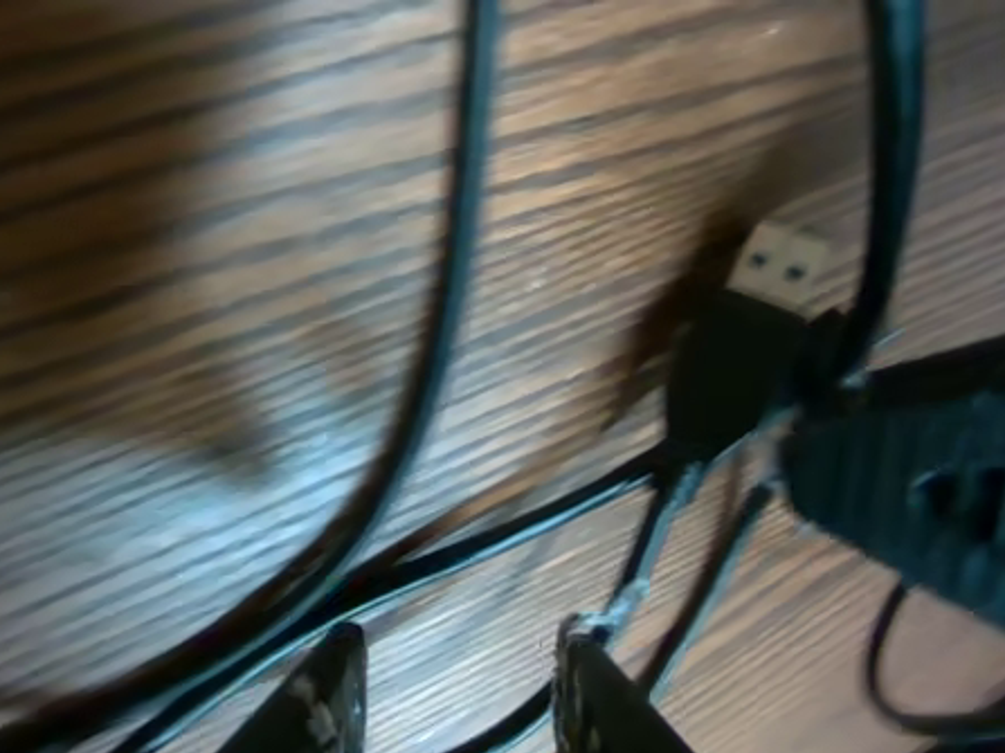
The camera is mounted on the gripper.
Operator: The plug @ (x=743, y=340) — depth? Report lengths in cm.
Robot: 11.2 centimeters.
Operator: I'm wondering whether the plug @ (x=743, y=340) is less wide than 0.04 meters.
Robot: Yes.
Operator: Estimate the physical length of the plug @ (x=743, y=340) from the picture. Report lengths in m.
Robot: 0.041 meters.
